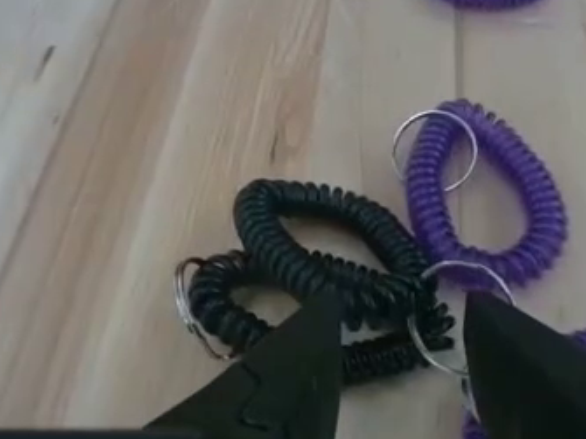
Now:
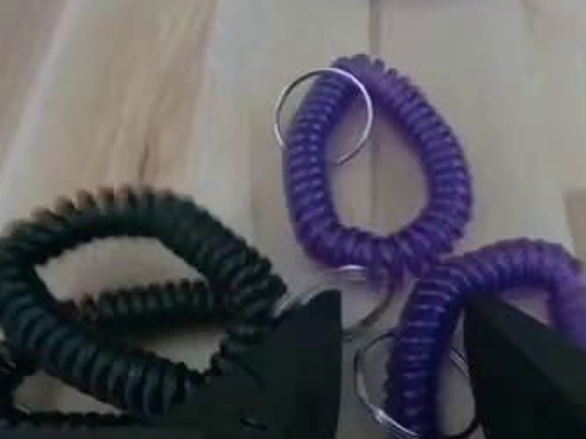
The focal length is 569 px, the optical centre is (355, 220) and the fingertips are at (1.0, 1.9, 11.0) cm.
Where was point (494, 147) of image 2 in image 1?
[561, 151]
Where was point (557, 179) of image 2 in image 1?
out of view
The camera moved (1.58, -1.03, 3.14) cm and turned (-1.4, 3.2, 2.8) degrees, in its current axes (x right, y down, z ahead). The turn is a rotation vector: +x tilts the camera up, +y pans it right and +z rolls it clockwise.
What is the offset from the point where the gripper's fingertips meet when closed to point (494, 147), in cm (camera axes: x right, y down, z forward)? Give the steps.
Match in image 1: (561, 151)
Lens distortion: small, but the point shifts too little to triangulate reliably
Estimated depth ≈ 13.5 cm
Right of the camera = (x − centre x) × depth / focal length = (494 − 355) × 13.5 / 569 = 3.3 cm
Down from the camera = (y − centre y) × depth / focal length = (147 − 220) × 13.5 / 569 = -1.7 cm
Offset = (right, down, depth) − fingertips = (3.3, -1.7, 13.5) − (1.0, 1.9, 11.0) = (2.3, -3.6, 2.5) cm
Would the fingertips close on that exact spot? no
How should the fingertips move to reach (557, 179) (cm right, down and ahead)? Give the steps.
Match in image 1: out of view, so can't triangulate
Estimated depth ≈ 13.1 cm
Right of the camera = (x − centre x) × depth / focal length = (557 − 355) × 13.1 / 569 = 4.7 cm
Down from the camera = (y − centre y) × depth / focal length = (179 − 220) × 13.1 / 569 = -0.9 cm
Offset = (right, down, depth) − fingertips = (4.7, -0.9, 13.1) − (1.0, 1.9, 11.0) = (3.7, -2.8, 2.1) cm
Would the fingertips close on that exact spot? no
